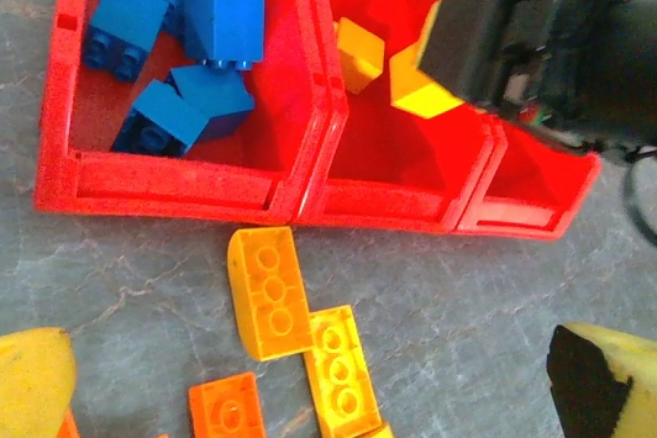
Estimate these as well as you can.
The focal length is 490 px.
Based on this photo, what's the distance between the orange lego at pixel 229,428 and the yellow lego at pixel 341,386? I need it in centimetres. Answer: about 6.7 centimetres
Find the depth of the yellow lego at pixel 341,386. I need it in centimetres. Answer: about 25.3 centimetres
What's the span of the yellow lego at pixel 341,386 along its longest direction? I need it in centimetres. Answer: about 6.3 centimetres
